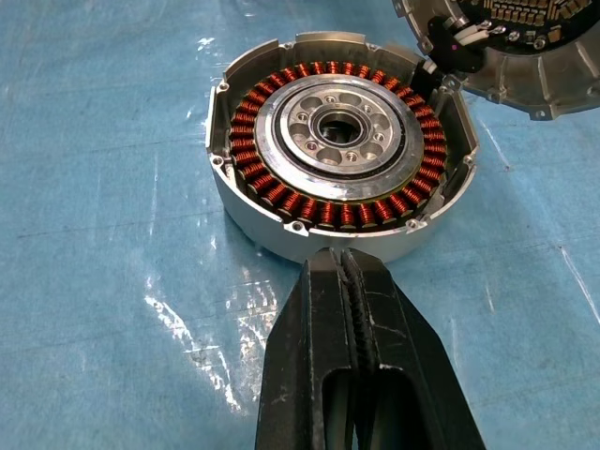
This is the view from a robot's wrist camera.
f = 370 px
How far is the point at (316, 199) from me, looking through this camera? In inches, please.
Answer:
4.6in from the camera.
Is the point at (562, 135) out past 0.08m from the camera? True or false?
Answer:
true
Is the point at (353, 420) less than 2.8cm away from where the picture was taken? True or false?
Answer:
false
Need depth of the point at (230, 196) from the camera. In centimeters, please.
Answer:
Estimated at 11.9cm.
